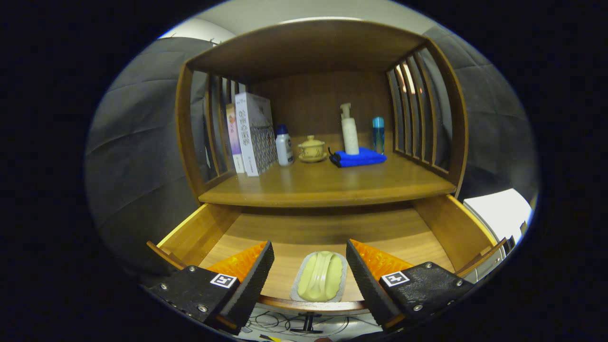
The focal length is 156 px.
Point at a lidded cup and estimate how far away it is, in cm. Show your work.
Position in the image: (312, 148)
Opposite edges: (298, 149), (324, 148)
Span in pixels = √((324 - 298)² + (149 - 148)²) = 26 px
True span ≈ 7.7 cm
Depth = focal length · true span / span in pixels = 156 · 7.7 / 26 = 46.2 cm
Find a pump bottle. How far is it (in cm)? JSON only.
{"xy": [349, 130], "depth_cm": 43.7}
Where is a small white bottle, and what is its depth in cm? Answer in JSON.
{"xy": [284, 145], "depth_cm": 42.7}
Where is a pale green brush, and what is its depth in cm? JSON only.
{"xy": [320, 276], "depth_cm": 17.1}
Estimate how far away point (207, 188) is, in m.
0.320
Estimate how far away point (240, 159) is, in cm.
42.4
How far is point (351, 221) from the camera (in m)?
0.336
